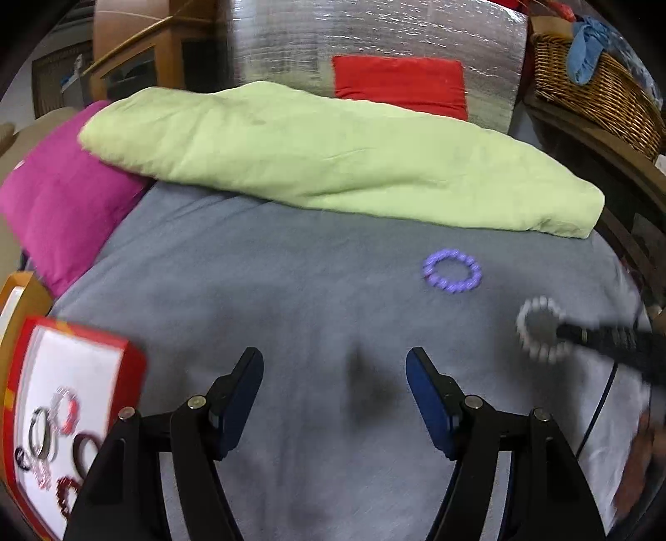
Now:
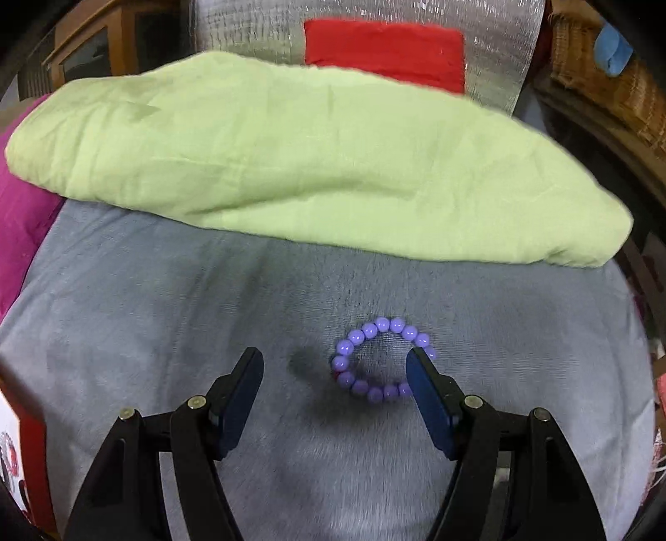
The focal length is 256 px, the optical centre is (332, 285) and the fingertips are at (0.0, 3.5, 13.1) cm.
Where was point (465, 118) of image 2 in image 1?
[472, 136]
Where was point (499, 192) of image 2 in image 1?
[501, 183]
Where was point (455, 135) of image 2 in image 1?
[468, 148]
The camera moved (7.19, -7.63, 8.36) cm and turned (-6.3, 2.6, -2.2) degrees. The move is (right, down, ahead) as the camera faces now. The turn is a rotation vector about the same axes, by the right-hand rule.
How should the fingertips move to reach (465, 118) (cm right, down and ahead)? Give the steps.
Match in image 1: (472, 136)
Lens distortion: too large to triangulate
Depth: about 19.8 cm
Right of the camera: about 13.9 cm
Down from the camera: about -17.4 cm
From the fingertips = (right, down, depth) - fingertips = (13.9, -17.4, 19.8) - (0.0, 3.5, 13.1) = (13.9, -20.9, 6.7) cm
Would the fingertips close on that exact spot? no
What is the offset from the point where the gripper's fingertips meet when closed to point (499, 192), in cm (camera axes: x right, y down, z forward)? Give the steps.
Match in image 1: (501, 183)
Lens distortion: too large to triangulate
Depth: about 18.6 cm
Right of the camera: about 15.3 cm
Down from the camera: about -8.6 cm
From the fingertips = (right, down, depth) - fingertips = (15.3, -8.6, 18.6) - (0.0, 3.5, 13.1) = (15.3, -12.1, 5.5) cm
Would the fingertips close on that exact spot? no
